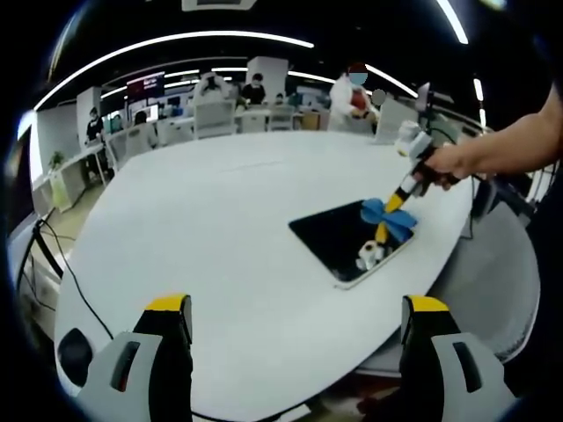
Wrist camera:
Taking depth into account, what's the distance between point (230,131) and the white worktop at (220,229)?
It's about 2.037 m.
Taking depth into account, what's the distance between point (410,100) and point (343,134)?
It's about 5.437 m.
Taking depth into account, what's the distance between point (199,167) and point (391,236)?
It's about 0.632 m.
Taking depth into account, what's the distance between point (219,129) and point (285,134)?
It's about 1.179 m.
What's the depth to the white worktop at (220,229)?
0.332 m, roughly.
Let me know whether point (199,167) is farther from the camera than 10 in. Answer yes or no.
Yes.
